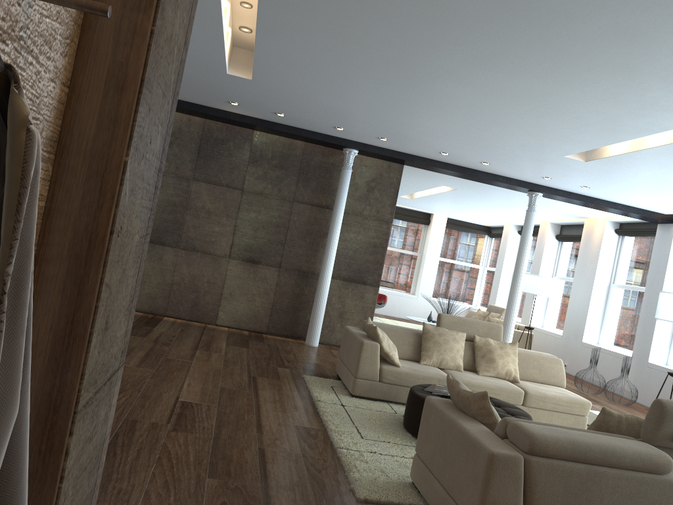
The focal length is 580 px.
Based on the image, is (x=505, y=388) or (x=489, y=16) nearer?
(x=489, y=16)

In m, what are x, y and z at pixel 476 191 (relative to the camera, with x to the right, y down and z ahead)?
(2.56, -1.11, 10.67)

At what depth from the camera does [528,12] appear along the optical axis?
11.4 feet

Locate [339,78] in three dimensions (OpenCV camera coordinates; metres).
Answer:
(0.03, -1.64, 5.51)

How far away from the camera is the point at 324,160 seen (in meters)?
8.66

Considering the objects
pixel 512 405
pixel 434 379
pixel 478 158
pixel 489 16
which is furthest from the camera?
pixel 478 158

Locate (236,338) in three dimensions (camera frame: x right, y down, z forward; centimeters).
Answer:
(-133, 115, 780)

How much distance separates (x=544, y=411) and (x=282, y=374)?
2748mm

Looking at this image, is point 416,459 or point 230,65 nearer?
point 416,459

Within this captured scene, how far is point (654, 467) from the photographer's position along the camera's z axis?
2.92 metres

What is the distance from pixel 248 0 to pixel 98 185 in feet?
14.6

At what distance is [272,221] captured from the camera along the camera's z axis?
856 centimetres

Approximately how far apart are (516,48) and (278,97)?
10.8 feet

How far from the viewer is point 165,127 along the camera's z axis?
123 cm

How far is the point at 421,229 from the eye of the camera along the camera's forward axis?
16.4m

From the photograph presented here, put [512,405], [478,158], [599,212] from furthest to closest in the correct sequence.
[599,212] > [478,158] > [512,405]

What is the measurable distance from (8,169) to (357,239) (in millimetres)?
8294

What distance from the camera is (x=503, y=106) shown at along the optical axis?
5.34m

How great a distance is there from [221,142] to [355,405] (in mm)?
4625

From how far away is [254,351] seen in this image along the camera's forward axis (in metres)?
7.14

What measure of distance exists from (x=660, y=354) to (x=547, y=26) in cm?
740

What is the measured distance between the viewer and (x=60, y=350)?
920 millimetres

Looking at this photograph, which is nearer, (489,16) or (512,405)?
(489,16)
